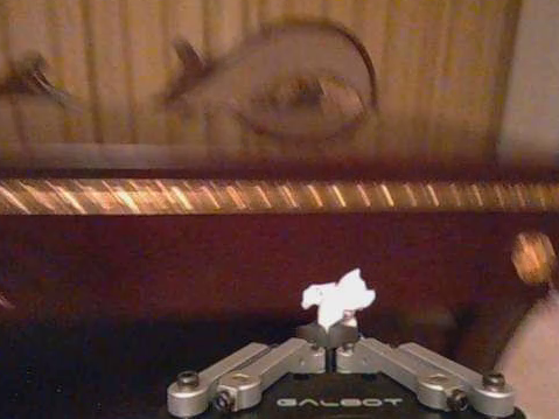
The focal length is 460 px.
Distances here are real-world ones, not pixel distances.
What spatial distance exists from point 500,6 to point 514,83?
0.60 metres

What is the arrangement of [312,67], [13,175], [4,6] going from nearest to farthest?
[13,175]
[312,67]
[4,6]

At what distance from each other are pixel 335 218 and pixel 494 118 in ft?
8.45

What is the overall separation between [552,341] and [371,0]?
1814 millimetres

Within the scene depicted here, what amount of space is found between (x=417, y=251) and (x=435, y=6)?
93.53 inches

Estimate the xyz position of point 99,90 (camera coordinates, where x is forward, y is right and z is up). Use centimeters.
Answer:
(234.5, -89.6, 59.4)

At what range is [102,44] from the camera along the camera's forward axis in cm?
228.2

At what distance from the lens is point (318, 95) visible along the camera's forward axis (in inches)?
65.73

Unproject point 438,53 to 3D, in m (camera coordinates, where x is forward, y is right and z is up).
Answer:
(2.470, 0.865, 0.851)

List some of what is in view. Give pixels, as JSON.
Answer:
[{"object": "white scrap", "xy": [339, 297]}]

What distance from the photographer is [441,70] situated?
8.177 ft

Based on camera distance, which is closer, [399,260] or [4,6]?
[399,260]

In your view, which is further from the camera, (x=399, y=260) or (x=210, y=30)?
(x=210, y=30)

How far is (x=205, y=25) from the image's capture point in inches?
90.26

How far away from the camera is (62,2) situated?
7.239 feet

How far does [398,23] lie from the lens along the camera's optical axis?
7.894 feet

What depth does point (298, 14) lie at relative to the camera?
2.34m

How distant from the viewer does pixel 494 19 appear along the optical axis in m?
2.46
